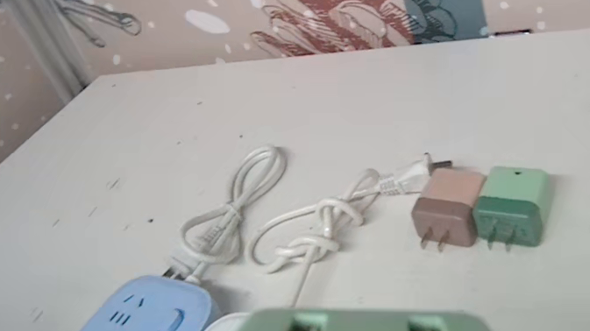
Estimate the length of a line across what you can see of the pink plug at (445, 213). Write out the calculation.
Physical span ≈ 5.3 cm
Opposite edges: (441, 244), (452, 166)
Span in pixels = √((452 - 441)² + (244 - 166)²) = 79 px
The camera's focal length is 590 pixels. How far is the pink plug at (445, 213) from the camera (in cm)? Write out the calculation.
Distance from the camera = focal length × physical span / span in pixels = 590 × 5.3 / 79 = 39.6 cm
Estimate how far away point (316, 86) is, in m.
0.64
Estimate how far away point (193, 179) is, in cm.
56.9
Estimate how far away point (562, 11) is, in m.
0.60
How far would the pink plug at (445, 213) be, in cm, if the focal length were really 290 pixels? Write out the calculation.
Distance from the camera = focal length × physical span / span in pixels = 290 × 5.3 / 79 = 19.5 cm
